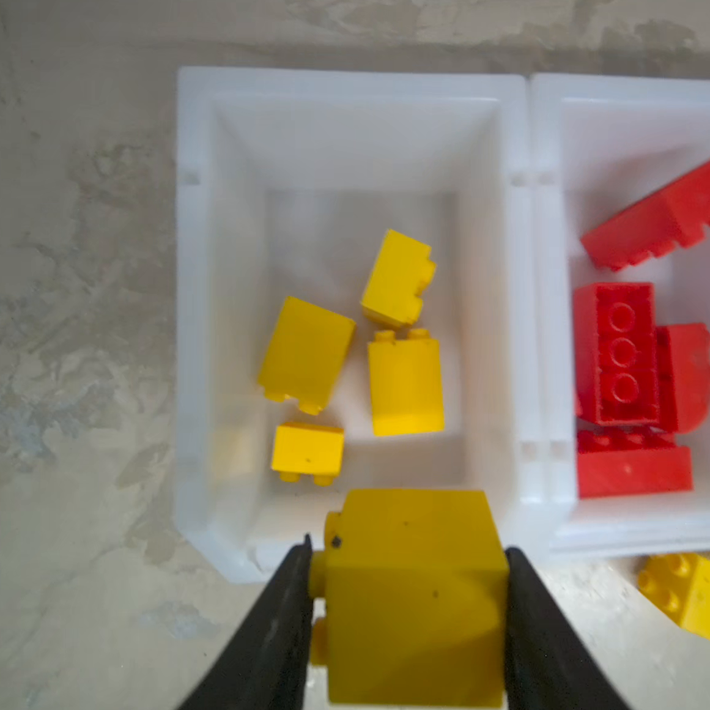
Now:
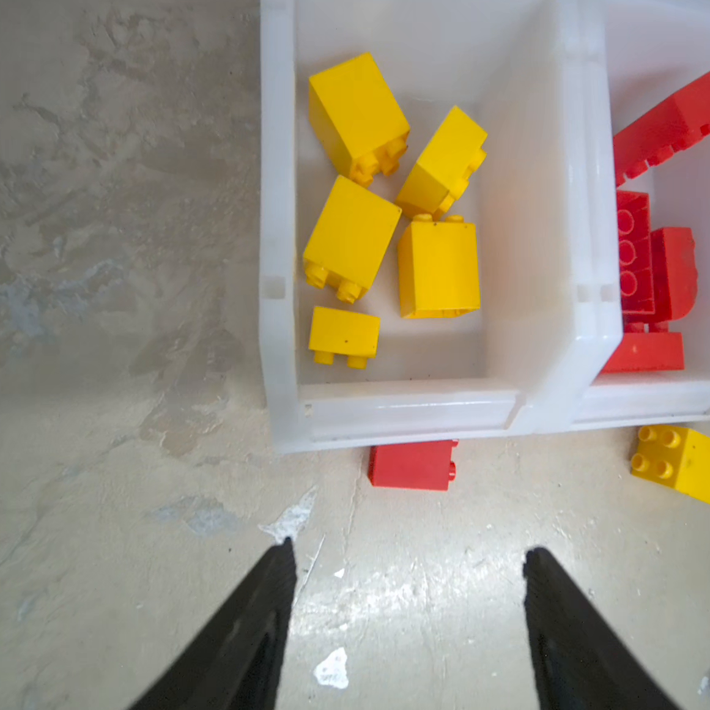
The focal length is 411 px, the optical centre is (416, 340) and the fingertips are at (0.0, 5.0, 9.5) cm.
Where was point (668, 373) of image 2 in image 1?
[671, 497]
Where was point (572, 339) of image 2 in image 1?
[518, 500]
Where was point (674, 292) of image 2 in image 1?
[682, 402]
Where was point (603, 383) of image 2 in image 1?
[583, 516]
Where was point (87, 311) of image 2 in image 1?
[79, 429]
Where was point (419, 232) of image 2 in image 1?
[376, 353]
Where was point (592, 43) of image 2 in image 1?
[544, 162]
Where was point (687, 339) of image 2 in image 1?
[697, 454]
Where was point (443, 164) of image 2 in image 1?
[382, 299]
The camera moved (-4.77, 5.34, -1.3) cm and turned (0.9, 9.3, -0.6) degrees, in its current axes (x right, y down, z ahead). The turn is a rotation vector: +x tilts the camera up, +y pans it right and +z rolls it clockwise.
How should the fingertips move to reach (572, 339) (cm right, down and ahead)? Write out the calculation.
In image 1: (518, 500)
Lens distortion: small
Without the rotation = (518, 500) rotated by (-0.9, -9.3, 0.6) degrees = (448, 504)
Disparity in y = 504 − 339 = 165 px
Pixels from centre = 504 − 340 = 164 px
Depth = (focal length × move down − pixels from centre × move ahead) / disparity = (411 × 5.34 − 164 × (-1.3)) / 165 = (2194.74 − (-213.2)) / 165 = 2407.94 / 165 = 14.6 cm
Right of the camera = (x − centre x) × depth / focal length = (572 − 416) × 14.6 / 411 = 5.5 cm
Down from the camera = (y − centre y) × depth / focal length = (339 − 340) × 14.6 / 411 = 0.0 cm
Offset = (right, down, depth) − fingertips = (5.5, 0.0, 14.6) − (0.0, 5.0, 9.5) = (5.5, -5.0, 5.1) cm
If I closed now, would that point be between the fingertips? no
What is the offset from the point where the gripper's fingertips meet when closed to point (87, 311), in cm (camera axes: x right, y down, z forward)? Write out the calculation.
In image 1: (79, 429)
Lens distortion: small
Without the rotation = (79, 429) rotated by (-0.9, -9.3, 0.6) degrees = (-54, 447)
Disparity in x = -54 − 87 = -141 px
Pixels from centre = -54 − 416 = -470 px
Depth = (focal length × move right − pixels from centre × move ahead) / disparity = (411 × (-4.77) − (-470) × (-1.3)) / (-141) = (-1960.47 − 611) / (-141) = -2571.47 / (-141) = 18.2 cm
Right of the camera = (x − centre x) × depth / focal length = (87 − 416) × 18.2 / 411 = -14.6 cm
Down from the camera = (y − centre y) × depth / focal length = (311 − 340) × 18.2 / 411 = -1.3 cm
Offset = (right, down, depth) − fingertips = (-14.6, -1.3, 18.2) − (0.0, 5.0, 9.5) = (-14.6, -6.3, 8.7) cm
If I closed now, would that point be between the fingertips? no
